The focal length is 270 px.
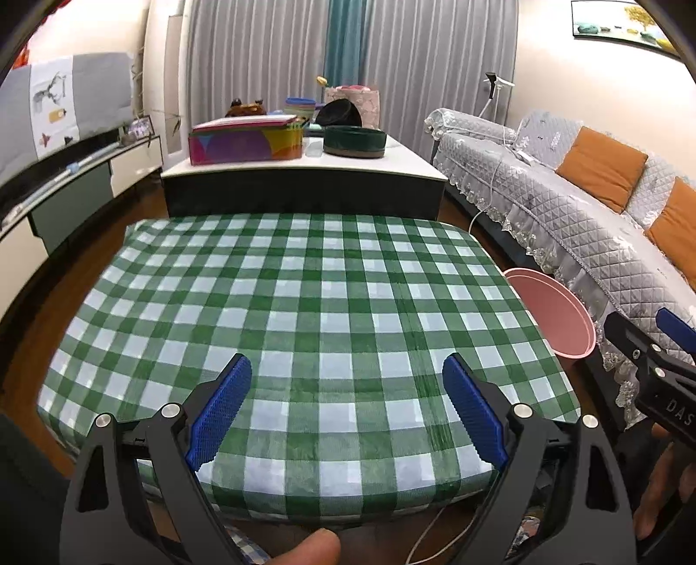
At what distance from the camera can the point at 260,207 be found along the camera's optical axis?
1.616 ft

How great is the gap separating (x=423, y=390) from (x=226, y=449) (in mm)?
190

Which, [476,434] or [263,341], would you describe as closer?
[476,434]

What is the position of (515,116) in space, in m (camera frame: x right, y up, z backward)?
(1.504, 1.502, -1.703)

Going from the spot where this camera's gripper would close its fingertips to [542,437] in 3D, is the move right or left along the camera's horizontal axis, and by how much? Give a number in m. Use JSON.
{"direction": "right", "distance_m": 0.057}

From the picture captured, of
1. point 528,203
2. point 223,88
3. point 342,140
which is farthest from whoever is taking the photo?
point 223,88

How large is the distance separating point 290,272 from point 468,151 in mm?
1339

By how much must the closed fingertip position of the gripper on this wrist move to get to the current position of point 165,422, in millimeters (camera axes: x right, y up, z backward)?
(-56, -8, 71)

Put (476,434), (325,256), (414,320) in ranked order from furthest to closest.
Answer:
(325,256)
(414,320)
(476,434)

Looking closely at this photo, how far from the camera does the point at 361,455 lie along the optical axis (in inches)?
7.38

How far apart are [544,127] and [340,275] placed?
6.455ft

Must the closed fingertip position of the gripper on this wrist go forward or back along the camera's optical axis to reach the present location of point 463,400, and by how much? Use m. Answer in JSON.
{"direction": "back", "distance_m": 0.040}

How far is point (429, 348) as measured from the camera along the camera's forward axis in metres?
0.281

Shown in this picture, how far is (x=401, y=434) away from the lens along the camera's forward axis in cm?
20.4

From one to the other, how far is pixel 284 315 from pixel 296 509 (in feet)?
0.687

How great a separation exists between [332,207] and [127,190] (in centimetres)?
149.9

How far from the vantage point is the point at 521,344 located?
0.949ft

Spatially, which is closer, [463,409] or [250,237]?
[463,409]

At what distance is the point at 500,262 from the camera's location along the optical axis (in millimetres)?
1034

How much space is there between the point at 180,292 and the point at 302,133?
376mm

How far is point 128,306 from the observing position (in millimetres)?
278

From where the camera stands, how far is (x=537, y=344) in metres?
0.289

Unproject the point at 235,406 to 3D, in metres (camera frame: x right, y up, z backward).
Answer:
(-0.045, -0.049, -0.093)

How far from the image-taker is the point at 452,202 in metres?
1.539

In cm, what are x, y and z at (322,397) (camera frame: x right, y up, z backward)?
(-2.3, -10.4, -22.9)

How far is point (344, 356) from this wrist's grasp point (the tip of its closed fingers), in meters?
0.143

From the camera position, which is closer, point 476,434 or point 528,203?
point 476,434
